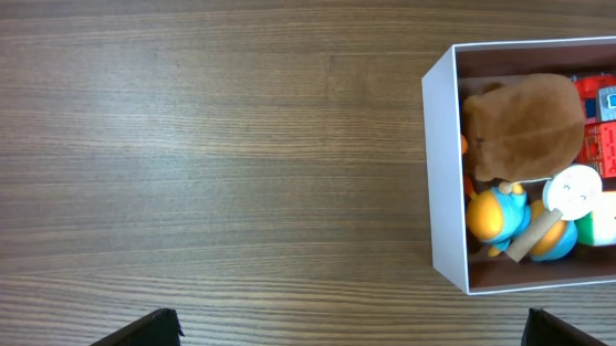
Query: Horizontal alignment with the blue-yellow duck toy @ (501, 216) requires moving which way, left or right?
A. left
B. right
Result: B. right
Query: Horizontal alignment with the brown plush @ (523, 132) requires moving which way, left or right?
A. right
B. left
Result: A. right
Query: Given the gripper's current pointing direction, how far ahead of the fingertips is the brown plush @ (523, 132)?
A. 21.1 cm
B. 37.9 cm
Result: A. 21.1 cm
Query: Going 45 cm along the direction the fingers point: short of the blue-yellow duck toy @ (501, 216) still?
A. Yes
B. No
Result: B. No
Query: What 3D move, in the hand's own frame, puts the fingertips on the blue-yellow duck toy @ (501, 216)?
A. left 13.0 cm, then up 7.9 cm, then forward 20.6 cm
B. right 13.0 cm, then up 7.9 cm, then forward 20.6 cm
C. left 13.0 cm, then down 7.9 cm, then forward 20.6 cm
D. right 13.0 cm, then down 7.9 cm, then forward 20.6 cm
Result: D. right 13.0 cm, then down 7.9 cm, then forward 20.6 cm
